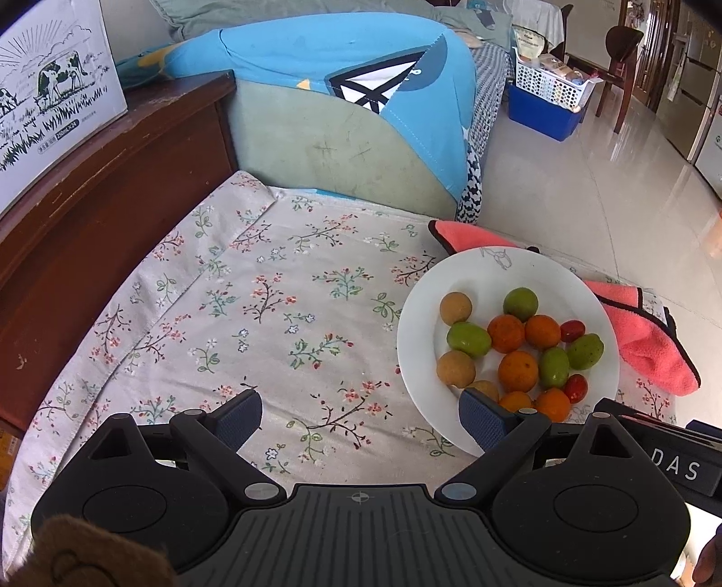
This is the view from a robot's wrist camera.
1. Tell me the distance between the camera and point (577, 336). (Unit: millimetres)
About 249 mm.
2. Tell me the distance between the camera and point (91, 164). (Unit: millimetres)
About 206 mm.
3. Tell me the distance between the camera and point (403, 197). (Unit: millimetres)
About 399 mm.
4. Tell me the distance between the camera and point (542, 215). (Unit: millimetres)
About 920 mm.
5. Tell me the distance between the camera and point (605, 249). (Unit: millimetres)
About 834 mm.
6. Tell me the distance between the camera and point (209, 249). (Unit: millimetres)
About 359 mm.
7. What distance separates point (351, 21) from the camera in millimetres?
About 254 mm.
